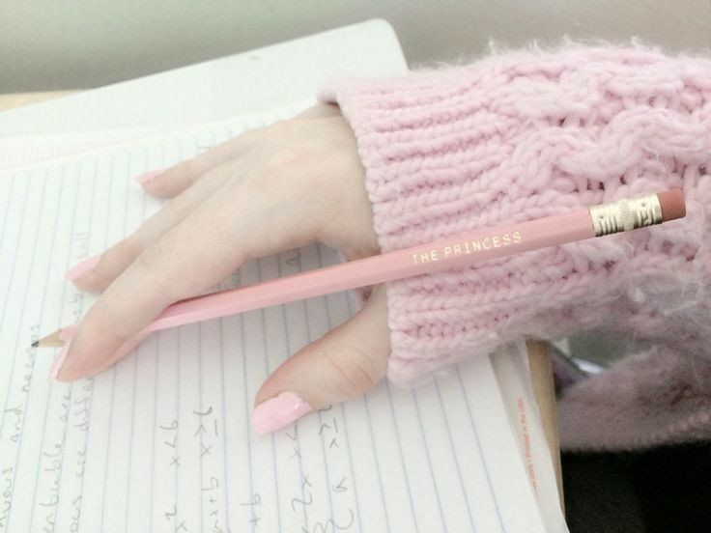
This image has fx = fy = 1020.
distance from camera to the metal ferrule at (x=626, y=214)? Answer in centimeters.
Roughly 26.5 centimeters from the viewpoint.
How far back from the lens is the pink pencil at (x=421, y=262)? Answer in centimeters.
Maybe 27.7 centimeters.
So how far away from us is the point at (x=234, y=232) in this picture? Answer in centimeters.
That's 29.9 centimeters.
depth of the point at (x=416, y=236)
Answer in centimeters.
The point at (x=416, y=236) sits about 28.5 centimeters away.
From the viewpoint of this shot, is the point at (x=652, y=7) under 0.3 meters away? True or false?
False
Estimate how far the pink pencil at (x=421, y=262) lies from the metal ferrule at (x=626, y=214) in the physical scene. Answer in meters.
0.055 meters or so.
